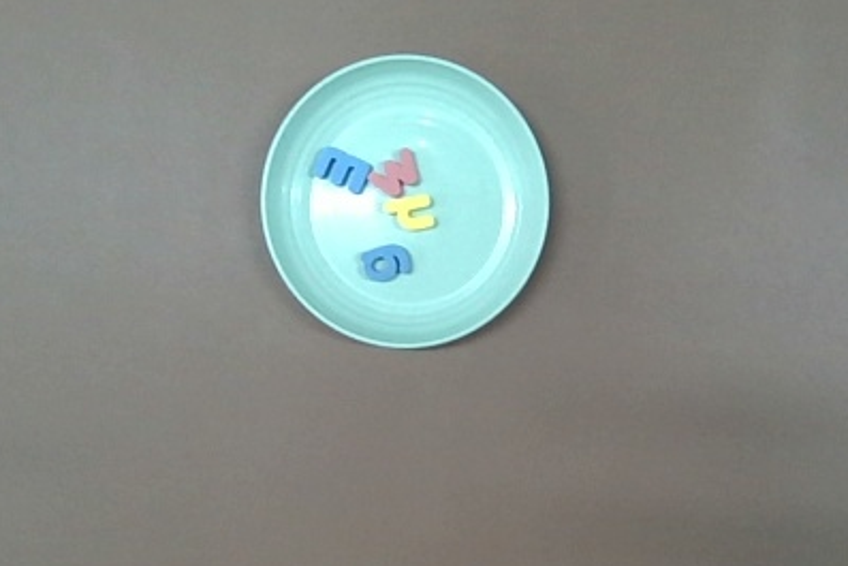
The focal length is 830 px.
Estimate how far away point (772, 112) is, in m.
0.59
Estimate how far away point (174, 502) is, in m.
0.63
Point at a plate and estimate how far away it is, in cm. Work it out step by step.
Pixel: (404, 193)
Edges: (404, 56), (404, 347)
Span in the image = 347 - 56 = 291 px
Real span ≈ 19.8 cm
Distance from the camera = focal length · real span / span in the image = 830 · 19.8 / 291 = 56.5 cm
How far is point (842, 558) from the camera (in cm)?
63.8
